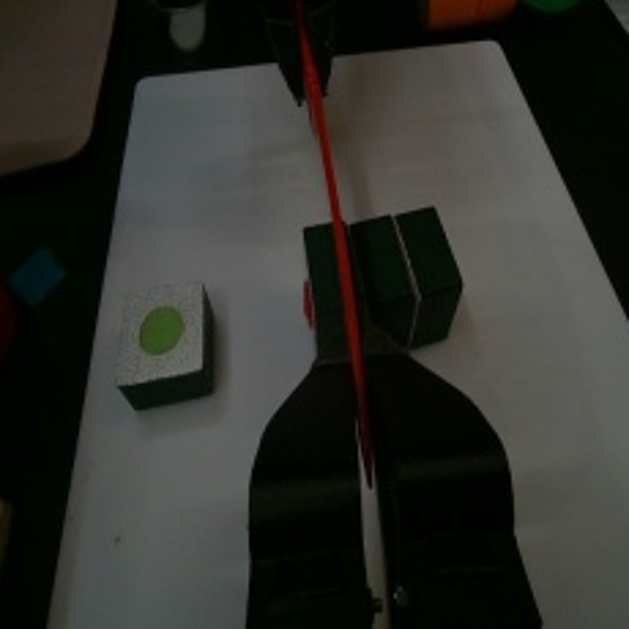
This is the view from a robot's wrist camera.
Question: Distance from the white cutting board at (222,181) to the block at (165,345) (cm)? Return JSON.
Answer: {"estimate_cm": 9.0}

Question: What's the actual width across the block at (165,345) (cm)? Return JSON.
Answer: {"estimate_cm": 3.7}

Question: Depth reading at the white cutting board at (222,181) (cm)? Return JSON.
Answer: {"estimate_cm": 24.0}

